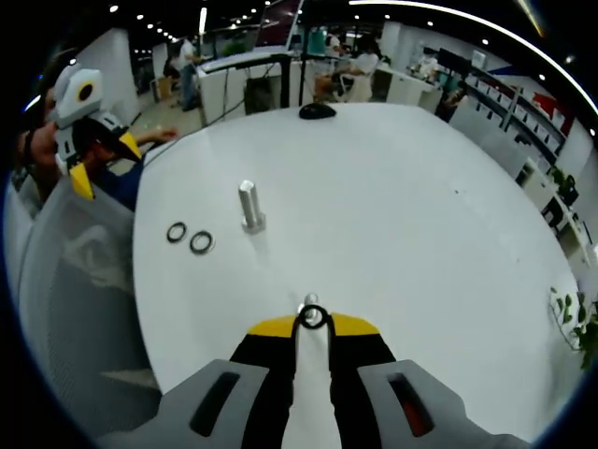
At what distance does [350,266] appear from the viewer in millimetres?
224

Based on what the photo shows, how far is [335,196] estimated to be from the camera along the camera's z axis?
0.961 ft

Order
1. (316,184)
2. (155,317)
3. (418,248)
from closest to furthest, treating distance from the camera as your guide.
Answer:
(155,317) < (418,248) < (316,184)

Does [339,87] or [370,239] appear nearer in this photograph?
[370,239]

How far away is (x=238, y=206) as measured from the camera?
0.892 ft

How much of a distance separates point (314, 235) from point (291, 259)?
0.04m

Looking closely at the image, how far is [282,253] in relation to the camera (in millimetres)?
231

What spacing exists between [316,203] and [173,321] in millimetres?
244

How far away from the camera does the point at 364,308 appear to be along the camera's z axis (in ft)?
0.64

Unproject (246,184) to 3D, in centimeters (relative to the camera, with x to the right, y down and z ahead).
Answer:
(-6.4, -4.6, 20.1)

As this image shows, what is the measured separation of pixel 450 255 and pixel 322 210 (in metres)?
0.21

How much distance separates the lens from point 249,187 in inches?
7.84

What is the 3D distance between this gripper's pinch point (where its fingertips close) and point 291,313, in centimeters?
6.9

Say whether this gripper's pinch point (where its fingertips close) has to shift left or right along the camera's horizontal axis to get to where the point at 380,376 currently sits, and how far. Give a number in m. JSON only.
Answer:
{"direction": "right", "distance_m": 0.021}

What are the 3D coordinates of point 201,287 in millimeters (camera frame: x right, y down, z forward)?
(-119, 68, 195)

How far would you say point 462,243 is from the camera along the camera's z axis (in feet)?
0.83

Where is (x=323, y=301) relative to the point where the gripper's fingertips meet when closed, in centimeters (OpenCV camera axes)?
(1.5, 1.5, 7.2)

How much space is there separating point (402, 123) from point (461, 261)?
1.671ft

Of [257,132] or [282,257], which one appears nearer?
[282,257]

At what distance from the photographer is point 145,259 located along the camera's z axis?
207 millimetres

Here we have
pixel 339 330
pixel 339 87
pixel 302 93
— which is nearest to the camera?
pixel 339 330

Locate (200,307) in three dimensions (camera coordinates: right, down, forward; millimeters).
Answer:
(-115, 87, 182)

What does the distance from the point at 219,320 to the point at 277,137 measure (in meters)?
0.37

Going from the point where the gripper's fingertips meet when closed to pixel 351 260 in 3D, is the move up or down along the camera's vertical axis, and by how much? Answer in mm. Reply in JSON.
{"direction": "up", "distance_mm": 23}

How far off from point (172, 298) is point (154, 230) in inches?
4.77

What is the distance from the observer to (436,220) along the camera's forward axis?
0.917ft
